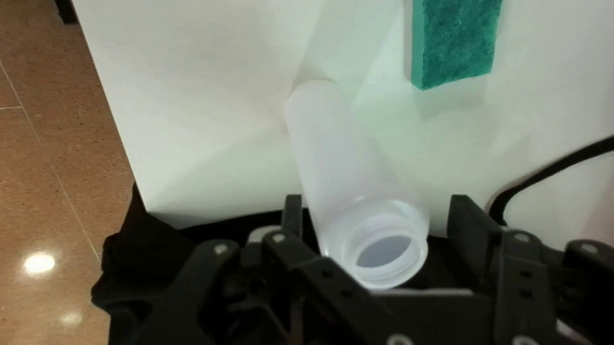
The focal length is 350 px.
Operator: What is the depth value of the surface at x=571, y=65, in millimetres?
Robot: 310 millimeters
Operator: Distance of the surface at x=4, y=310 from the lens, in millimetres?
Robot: 1246 millimeters
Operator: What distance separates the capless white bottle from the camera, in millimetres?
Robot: 160 millimeters
